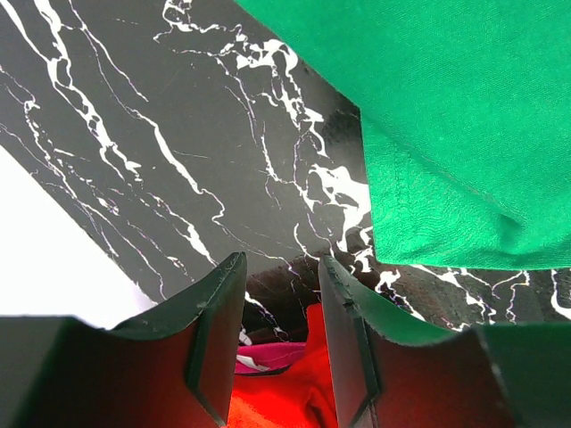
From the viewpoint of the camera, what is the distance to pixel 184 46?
0.173m

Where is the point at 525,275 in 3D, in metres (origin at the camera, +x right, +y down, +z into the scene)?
(0.124, 0.030, 0.178)

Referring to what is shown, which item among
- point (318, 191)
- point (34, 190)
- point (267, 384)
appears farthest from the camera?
point (34, 190)

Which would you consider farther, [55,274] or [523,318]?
[55,274]

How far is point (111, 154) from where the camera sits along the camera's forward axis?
23.7 centimetres

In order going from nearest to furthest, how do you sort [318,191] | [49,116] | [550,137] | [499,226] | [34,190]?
[550,137] < [499,226] < [318,191] < [49,116] < [34,190]

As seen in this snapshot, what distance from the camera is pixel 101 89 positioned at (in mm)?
208

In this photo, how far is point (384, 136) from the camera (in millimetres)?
160

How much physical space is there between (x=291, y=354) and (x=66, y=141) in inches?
9.20

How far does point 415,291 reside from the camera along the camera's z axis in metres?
0.211

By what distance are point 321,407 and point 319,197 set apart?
0.115 metres

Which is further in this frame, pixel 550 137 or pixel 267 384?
pixel 267 384

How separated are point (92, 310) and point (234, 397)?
0.666 feet

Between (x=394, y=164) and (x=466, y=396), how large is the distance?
14.2cm

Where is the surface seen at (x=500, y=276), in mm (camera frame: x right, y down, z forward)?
(115, 32, 184)

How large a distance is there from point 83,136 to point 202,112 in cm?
10.3

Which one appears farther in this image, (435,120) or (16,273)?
(16,273)

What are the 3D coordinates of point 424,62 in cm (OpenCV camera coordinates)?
(5.2, -5.9, 13.2)

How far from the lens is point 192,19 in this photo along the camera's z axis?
16.4 cm

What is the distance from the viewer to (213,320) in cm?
8.5

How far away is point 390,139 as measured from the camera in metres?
0.160

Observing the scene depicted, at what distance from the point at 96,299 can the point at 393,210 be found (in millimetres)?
314

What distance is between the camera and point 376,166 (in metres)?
0.170
